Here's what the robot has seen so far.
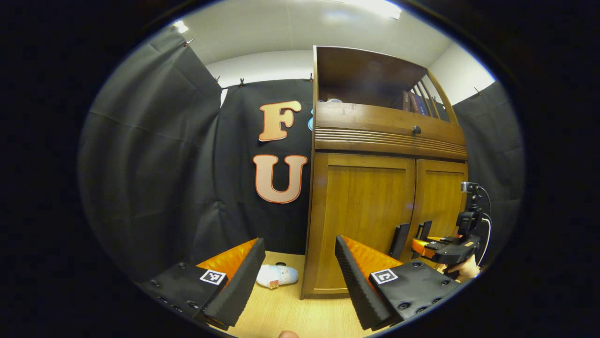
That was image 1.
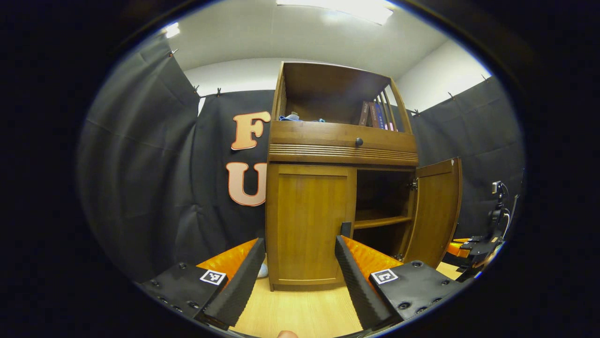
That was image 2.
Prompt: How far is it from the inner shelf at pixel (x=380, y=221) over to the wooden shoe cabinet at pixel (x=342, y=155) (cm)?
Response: 32.9

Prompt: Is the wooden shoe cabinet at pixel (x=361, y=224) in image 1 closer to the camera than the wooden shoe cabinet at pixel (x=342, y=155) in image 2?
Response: Yes.

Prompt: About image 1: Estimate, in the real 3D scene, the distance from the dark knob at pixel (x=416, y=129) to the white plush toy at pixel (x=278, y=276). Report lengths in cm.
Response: 74.1

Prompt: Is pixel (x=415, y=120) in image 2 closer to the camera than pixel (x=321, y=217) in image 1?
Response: No.

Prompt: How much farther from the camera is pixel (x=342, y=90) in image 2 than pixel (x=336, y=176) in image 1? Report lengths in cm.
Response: 43.8

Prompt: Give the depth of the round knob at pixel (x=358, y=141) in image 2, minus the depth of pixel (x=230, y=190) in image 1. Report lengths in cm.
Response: -44.2

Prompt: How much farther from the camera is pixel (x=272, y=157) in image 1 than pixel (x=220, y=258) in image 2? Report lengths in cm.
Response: 79.7

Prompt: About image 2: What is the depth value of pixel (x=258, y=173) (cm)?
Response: 95.1

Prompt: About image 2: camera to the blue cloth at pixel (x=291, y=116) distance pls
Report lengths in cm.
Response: 58.7

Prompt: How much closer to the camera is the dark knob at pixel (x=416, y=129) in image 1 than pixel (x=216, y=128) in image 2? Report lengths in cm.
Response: 68.1

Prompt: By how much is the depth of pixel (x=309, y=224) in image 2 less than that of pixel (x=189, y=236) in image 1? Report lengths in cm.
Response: 15.1

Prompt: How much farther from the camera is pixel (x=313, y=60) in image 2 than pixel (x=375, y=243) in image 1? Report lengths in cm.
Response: 156.4

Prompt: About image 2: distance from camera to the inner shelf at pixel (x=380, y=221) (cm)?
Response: 49.1

